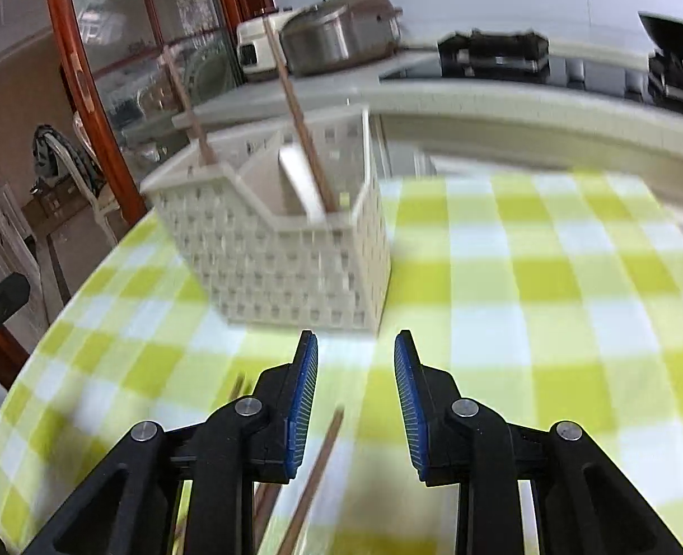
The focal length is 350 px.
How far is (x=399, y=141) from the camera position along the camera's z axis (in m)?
0.57

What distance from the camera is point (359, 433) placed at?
20.3cm

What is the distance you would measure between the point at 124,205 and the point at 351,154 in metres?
1.13

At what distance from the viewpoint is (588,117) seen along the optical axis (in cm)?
32.0

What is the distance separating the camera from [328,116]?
8.79 inches

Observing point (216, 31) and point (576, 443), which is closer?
point (576, 443)

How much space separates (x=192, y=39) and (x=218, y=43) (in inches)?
5.27

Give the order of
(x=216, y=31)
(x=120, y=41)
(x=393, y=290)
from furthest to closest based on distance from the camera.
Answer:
(x=216, y=31) → (x=120, y=41) → (x=393, y=290)

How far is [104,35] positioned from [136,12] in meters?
0.15

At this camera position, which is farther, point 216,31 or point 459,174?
point 216,31

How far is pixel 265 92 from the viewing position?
78.2 centimetres

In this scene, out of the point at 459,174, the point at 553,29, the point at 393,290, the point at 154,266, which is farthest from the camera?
the point at 553,29

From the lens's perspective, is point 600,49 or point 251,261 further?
point 600,49

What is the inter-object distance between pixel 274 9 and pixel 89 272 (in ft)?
7.42

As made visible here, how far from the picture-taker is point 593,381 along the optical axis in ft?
0.59

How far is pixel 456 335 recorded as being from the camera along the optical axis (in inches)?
9.53

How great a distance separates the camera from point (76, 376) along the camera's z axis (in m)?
0.29

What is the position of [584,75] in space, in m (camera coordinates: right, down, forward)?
(0.371, -0.304, 0.364)

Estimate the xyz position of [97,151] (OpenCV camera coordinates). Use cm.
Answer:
(-82.7, -40.7, 89.4)

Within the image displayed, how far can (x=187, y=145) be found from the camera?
1.21m

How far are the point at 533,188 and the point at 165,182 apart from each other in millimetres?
385

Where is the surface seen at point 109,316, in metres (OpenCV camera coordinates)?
(-0.287, 0.052, 0.357)

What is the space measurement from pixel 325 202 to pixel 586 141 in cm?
37.8
